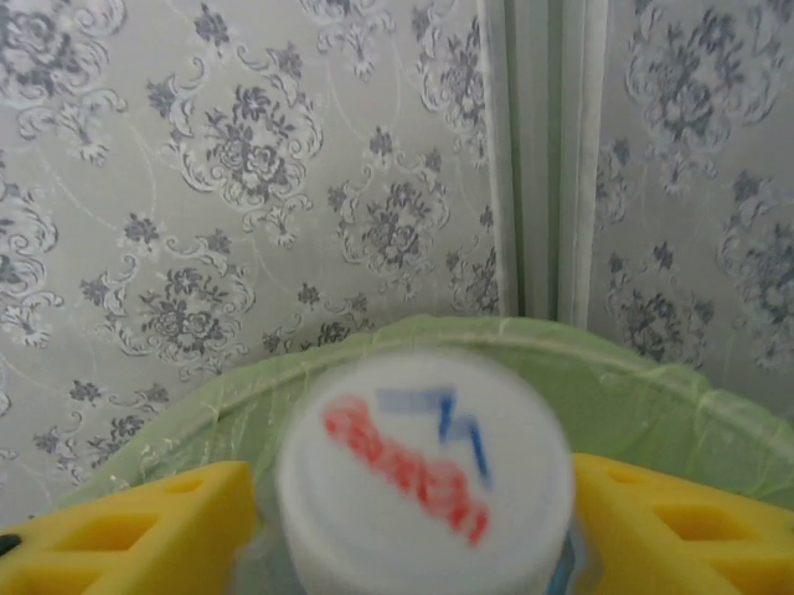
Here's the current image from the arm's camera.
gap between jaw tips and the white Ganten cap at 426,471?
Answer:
~8 mm
